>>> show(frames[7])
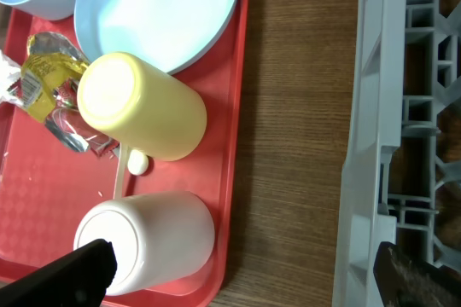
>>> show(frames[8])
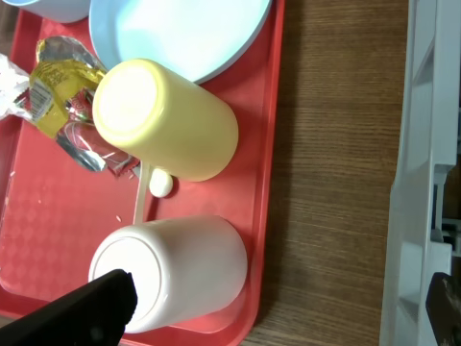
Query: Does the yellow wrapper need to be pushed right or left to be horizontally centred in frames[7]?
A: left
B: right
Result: B
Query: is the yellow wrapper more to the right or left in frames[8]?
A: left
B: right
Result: A
